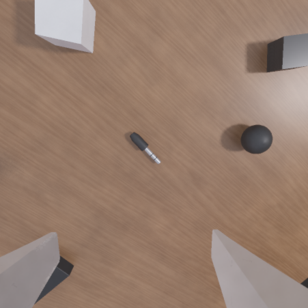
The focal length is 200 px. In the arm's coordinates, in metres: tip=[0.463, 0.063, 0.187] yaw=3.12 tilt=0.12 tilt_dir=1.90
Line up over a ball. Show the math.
Ball: pixel (256, 139)
Going straight down, the gripper lands at: (145, 147)
Gap right in the picture ≈ 0.141 m
Gap up in the picture ≈ 0.016 m
Picture right, in the arm's axes = (cos(yaw), sin(yaw)) = (cos(3.12), sin(3.12)) = (-1.000, 0.022)
Picture up, in the arm's axes = (-sin(yaw), cos(yaw)) = (-0.022, -1.000)
Move = gap right × picture right + gap up × picture up = 0.141 × (-1.000, 0.022) + 0.016 × (-0.022, -1.000) = (-0.141, -0.013) m
Goal = tip + move = (0.463, 0.063) + (-0.141, -0.013) = (0.322, 0.050) m
Distance to move = √((-0.141)² + (-0.013)²) = 0.142 m
Lined up before the move (within 0.02 m)? 0.142 ≥ 0.02, so no
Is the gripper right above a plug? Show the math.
Plug: pixel (143, 146)
Going straight down, the gripper lands at: (145, 147)
Gap right in the picture ≈ -0.003 m
Gap up in the picture ≈ 0.003 m
Picture right, in the arm's axes = (cos(yaw), sin(yaw)) = (cos(3.12), sin(3.12)) = (-1.000, 0.022)
Picture up, in the arm's axes = (-sin(yaw), cos(yaw)) = (-0.022, -1.000)
Move = gap right × picture right + gap up × picture up = -0.003 × (-1.000, 0.022) + 0.003 × (-0.022, -1.000) = (0.003, -0.003) m
Goal = tip + move = (0.463, 0.063) + (0.003, -0.003) = (0.466, 0.060) m
Distance to move = √(0.003² + (-0.003)²) = 0.004 m
Lined up (within 0.02 m)? 0.004 < 0.02, so yes
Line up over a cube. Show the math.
Cube: pixel (66, 23)
Going straight down, the gripper lands at: (145, 147)
Gap right in the picture ≈ -0.074 m
Gap up in the picture ≈ 0.134 m
Picture right, in the arm's axes = (cos(yaw), sin(yaw)) = (cos(3.12), sin(3.12)) = (-1.000, 0.022)
Picture up, in the arm's axes = (-sin(yaw), cos(yaw)) = (-0.022, -1.000)
Move = gap right × picture right + gap up × picture up = -0.074 × (-1.000, 0.022) + 0.134 × (-0.022, -1.000) = (0.071, -0.136) m
Goal = tip + move = (0.463, 0.063) + (0.071, -0.136) = (0.534, -0.073) m
Distance to move = √(0.071² + (-0.136)²) = 0.153 m
Lined up before the move (within 0.02 m)? 0.153 ≥ 0.02, so no
